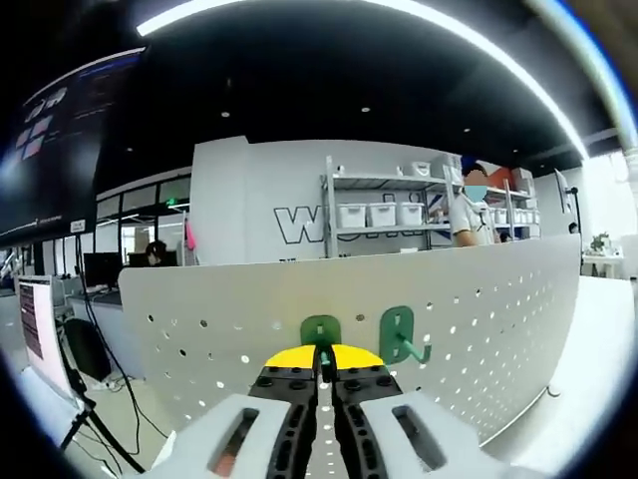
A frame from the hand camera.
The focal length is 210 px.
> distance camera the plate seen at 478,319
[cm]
13.4
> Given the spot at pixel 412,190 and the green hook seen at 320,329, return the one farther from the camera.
spot at pixel 412,190
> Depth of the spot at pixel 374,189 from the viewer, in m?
2.685
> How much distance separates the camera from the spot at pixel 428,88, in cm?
163.1
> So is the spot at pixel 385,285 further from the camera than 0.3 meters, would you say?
No
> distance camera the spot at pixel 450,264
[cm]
13.0
